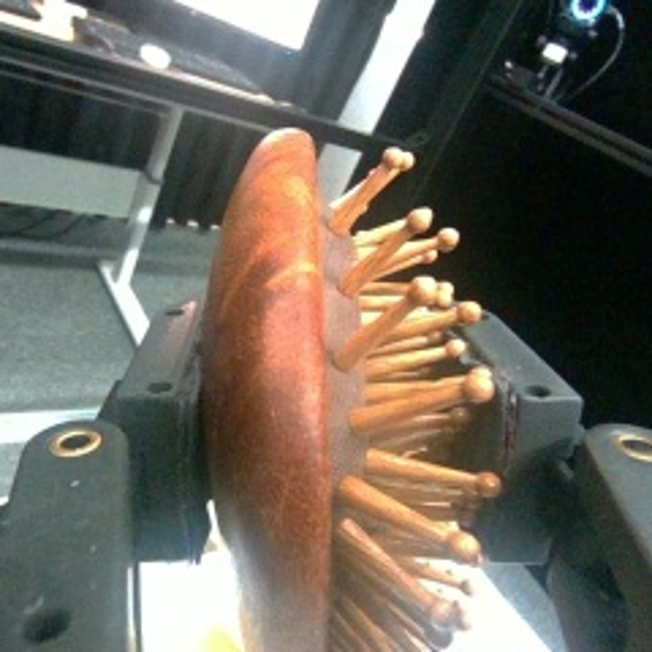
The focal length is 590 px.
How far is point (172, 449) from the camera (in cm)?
7.9
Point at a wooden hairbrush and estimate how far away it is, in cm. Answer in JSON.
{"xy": [357, 522], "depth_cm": 8.1}
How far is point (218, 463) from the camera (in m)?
0.08
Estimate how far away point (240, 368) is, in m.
0.08
